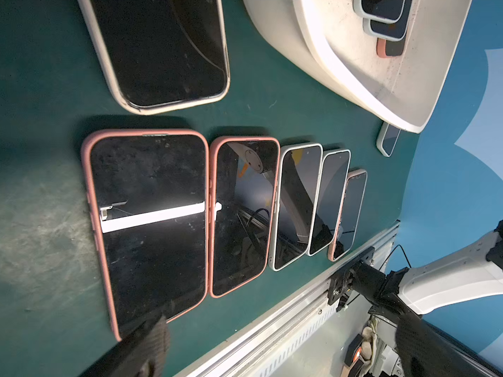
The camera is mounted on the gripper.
Q1. How far left/right, up/down and in/out from the fingertips is the top phone at 150,3? A rough figure will do. Use a full sentence.
A1. Getting the fingertips onto the top phone at 150,3 requires moving 7 centimeters left, 11 centimeters up and 9 centimeters forward.

Q2. Whether the pink-cased phone at 103,134 is to the gripper's right.
A2. No.

Q3. Along the approach axis only, how far from the fingertips to the pink-cased phone at 103,134? A rough figure will do. Use a full sentence.
A3. The fingertips would draw level with the pink-cased phone at 103,134 after a forward move of 7 centimeters.

